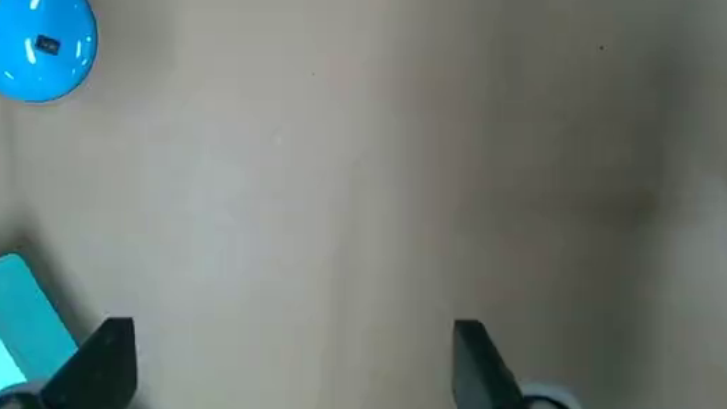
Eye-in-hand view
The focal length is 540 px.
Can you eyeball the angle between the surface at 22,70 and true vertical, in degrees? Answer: 79 deg
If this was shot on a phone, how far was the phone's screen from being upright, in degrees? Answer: 75 deg
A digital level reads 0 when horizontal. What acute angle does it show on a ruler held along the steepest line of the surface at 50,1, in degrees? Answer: 19 deg
